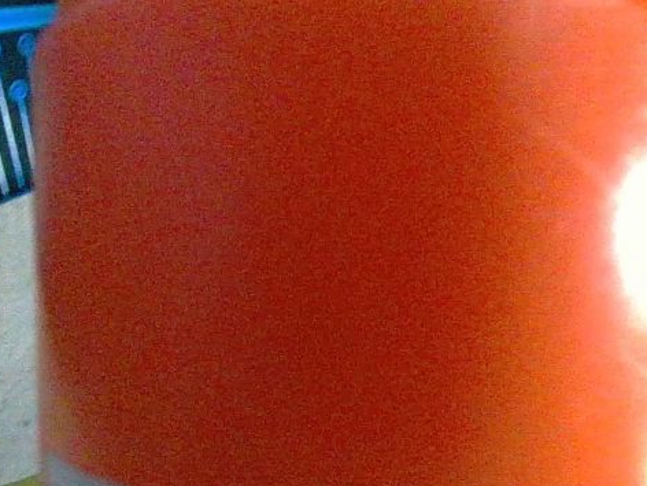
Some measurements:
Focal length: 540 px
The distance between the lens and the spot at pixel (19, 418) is 31.0 centimeters.
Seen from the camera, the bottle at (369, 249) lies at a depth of 4.7 centimeters.
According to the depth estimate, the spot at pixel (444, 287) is 4.7 centimeters from the camera.
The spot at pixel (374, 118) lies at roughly 4.8 centimeters from the camera.
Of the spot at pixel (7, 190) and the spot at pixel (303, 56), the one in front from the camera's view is the spot at pixel (303, 56).
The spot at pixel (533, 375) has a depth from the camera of 4.8 centimeters.
